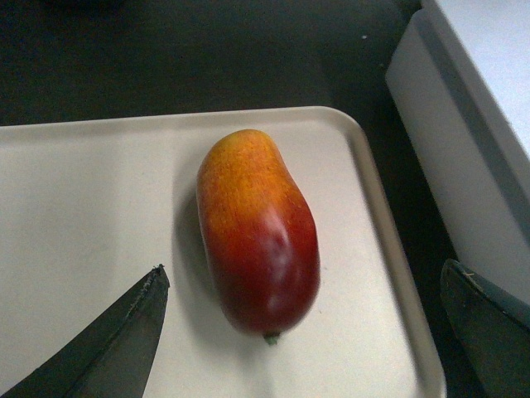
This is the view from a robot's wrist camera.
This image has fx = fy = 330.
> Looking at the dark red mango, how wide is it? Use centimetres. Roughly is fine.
6
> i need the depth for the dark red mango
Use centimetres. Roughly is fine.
15
